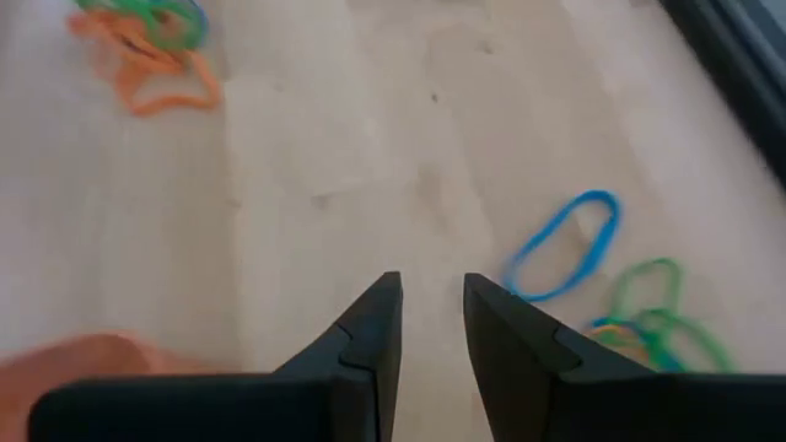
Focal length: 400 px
what sideways move puts the gripper in line with the small orange plastic basket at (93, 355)?
A: left 12.5 centimeters
B: right 12.5 centimeters
A: left 12.5 centimeters
